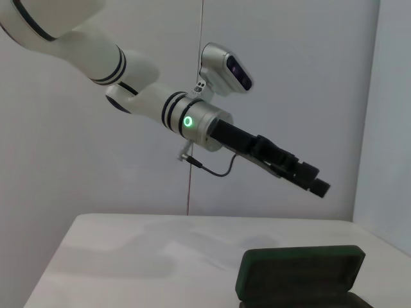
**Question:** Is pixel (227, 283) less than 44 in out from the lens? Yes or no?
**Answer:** yes

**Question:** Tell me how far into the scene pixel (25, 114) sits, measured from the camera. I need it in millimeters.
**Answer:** 725 mm

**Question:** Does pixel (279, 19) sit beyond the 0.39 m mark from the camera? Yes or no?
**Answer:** yes

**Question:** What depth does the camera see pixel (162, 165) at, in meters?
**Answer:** 0.804 m

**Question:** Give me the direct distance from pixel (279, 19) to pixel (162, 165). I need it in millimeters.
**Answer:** 377 mm

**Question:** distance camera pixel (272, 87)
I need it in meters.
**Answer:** 0.807 m

